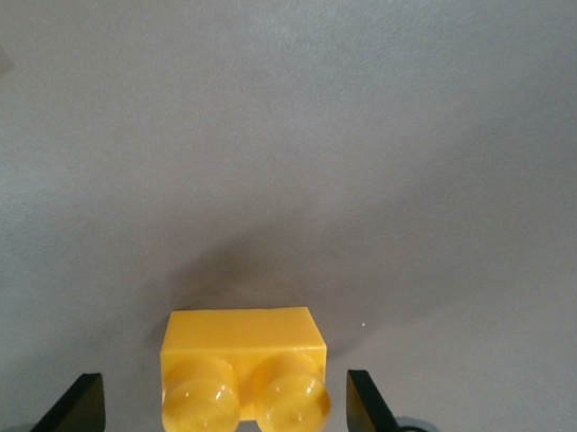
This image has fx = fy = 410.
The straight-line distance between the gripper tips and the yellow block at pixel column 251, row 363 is 18mm.
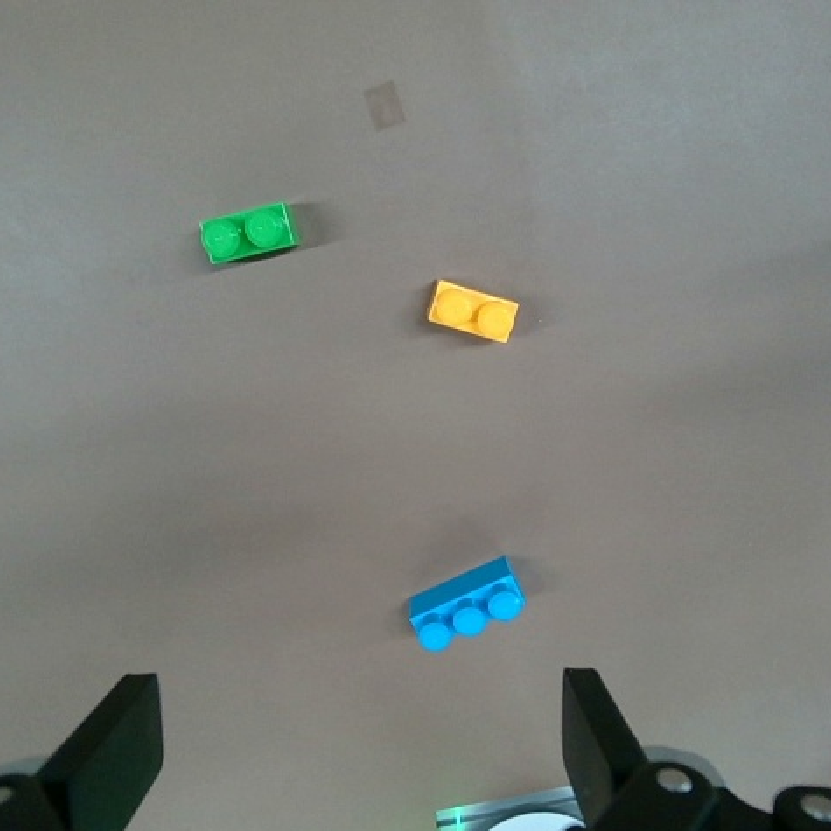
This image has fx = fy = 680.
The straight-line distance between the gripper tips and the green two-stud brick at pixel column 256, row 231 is 376mm.
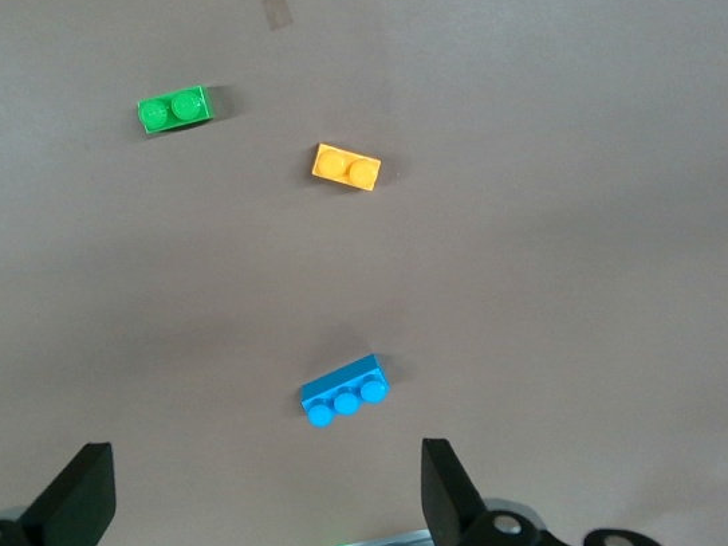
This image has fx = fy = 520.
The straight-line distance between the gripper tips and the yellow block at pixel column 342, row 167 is 370mm.
